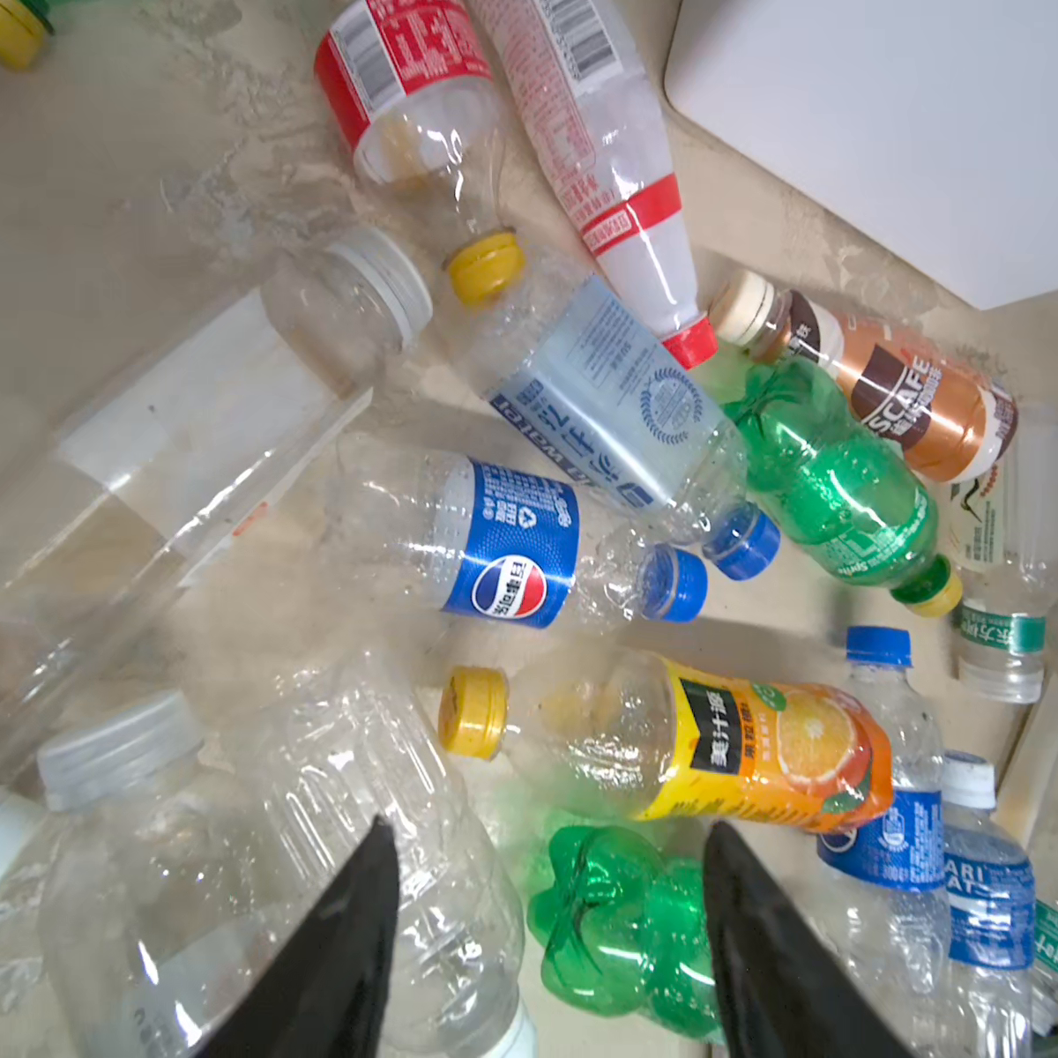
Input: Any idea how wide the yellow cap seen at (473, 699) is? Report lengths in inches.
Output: 1.0
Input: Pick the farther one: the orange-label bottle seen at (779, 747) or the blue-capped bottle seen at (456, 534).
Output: orange-label bottle
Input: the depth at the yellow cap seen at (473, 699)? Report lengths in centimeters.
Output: 21.4
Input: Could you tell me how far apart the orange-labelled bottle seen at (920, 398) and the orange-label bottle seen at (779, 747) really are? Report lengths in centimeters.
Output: 17.2
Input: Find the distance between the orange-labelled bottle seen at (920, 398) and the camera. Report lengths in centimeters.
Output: 28.8
